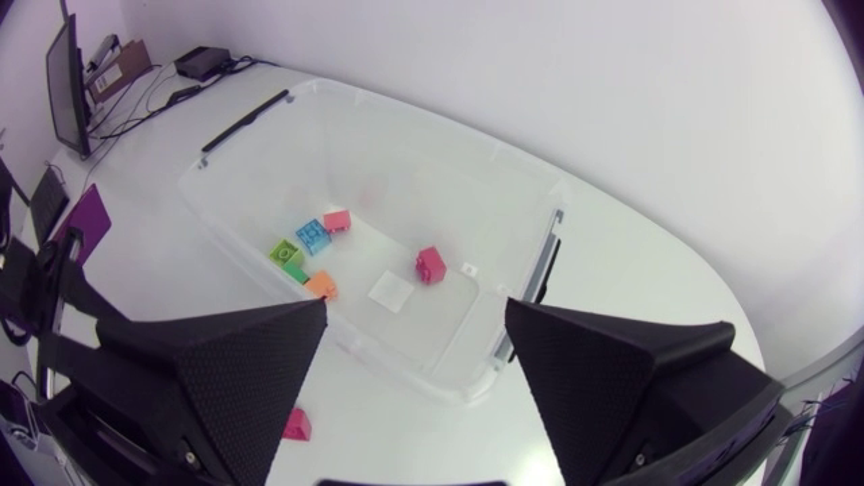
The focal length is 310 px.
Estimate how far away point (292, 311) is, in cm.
7.9
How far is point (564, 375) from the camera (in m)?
0.067
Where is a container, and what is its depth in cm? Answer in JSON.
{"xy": [405, 122], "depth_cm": 26.5}
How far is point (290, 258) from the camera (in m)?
0.329
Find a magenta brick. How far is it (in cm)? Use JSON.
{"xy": [432, 263], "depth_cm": 33.4}
